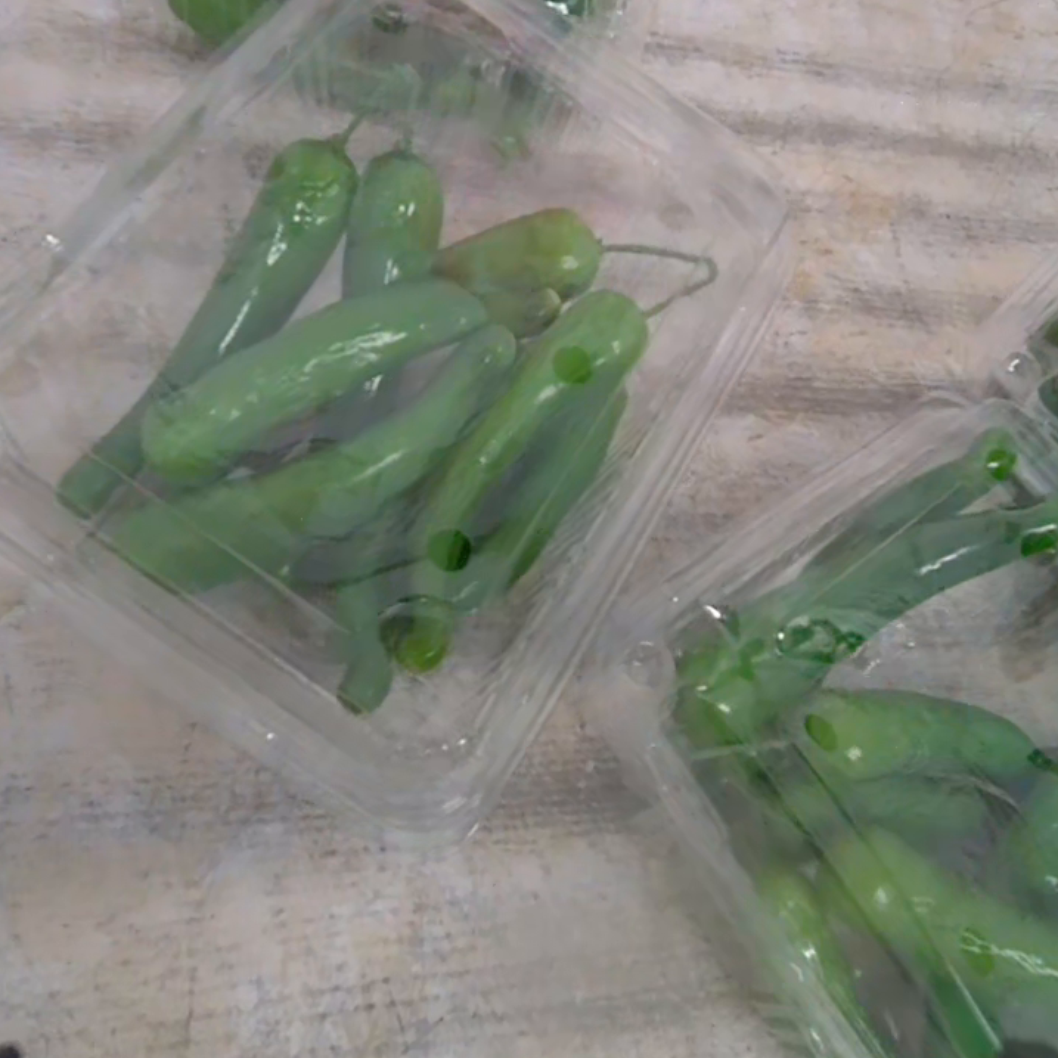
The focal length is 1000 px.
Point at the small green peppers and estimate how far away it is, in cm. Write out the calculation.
Position in the image: (306, 405)
Endpoints: (141, 454), (458, 288)
Size in pixels = √((458 - 141)² + (454 - 288)²) = 358 px
Real size ≈ 7.8 cm
Distance = focal length × real size / size in pixels = 1000 × 7.8 / 358 = 21.8 cm
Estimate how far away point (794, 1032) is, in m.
0.233
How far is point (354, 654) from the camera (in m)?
0.217
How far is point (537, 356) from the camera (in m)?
0.233
